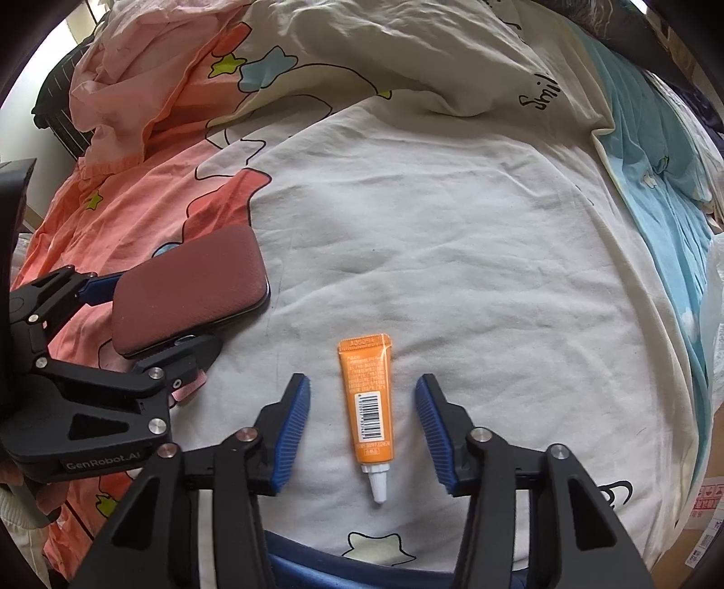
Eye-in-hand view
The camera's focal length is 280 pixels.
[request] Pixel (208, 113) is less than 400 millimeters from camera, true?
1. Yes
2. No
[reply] 1
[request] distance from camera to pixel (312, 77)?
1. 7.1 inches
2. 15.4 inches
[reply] 1
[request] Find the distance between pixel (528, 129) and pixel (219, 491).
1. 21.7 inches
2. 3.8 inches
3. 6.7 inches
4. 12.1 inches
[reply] 4
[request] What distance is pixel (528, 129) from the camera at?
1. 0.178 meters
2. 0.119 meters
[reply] 1
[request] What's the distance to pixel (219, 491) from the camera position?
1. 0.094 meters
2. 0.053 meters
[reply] 2
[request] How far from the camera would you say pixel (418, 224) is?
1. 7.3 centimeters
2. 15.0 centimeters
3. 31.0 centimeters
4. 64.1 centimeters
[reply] 2
